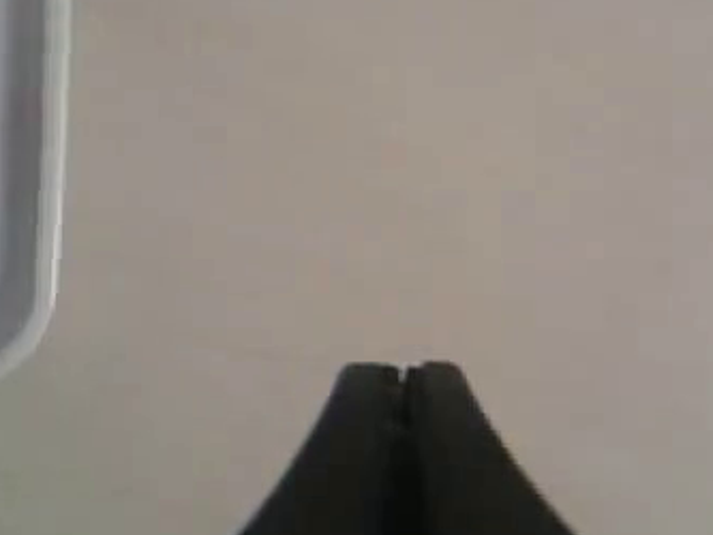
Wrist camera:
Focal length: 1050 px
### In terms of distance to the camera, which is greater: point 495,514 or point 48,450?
Point 48,450.

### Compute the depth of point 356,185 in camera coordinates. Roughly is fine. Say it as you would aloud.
Three hundred seventeen millimetres.

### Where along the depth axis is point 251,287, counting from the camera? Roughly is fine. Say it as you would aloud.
Three hundred twenty-three millimetres.

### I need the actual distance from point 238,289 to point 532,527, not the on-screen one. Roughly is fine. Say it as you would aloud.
Two hundred forty-four millimetres.

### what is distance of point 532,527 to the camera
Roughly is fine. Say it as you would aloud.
Eighty-five millimetres.

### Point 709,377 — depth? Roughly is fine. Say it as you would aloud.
Three hundred thirty millimetres.

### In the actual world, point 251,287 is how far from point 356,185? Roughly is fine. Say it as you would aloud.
Forty-four millimetres.

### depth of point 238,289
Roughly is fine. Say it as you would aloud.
Three hundred twenty-three millimetres.

